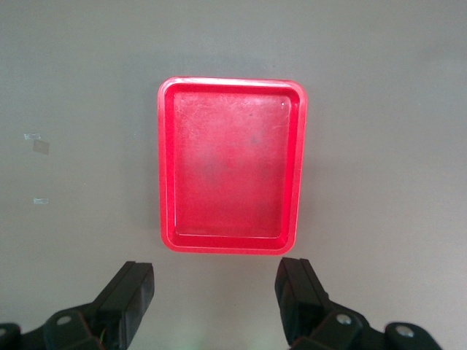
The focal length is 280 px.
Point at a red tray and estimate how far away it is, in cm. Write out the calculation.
Location: (232, 133)
Edge pixels: (226, 252), (233, 79)
Size in the image = √((233 − 226)² + (252 − 79)²) = 173 px
True size ≈ 33.1 cm
Depth = focal length × true size ÷ size in the image = 280 × 33.1 ÷ 173 = 53.6 cm
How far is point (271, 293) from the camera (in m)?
0.614
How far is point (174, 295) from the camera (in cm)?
61.8
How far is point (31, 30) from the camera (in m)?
0.503
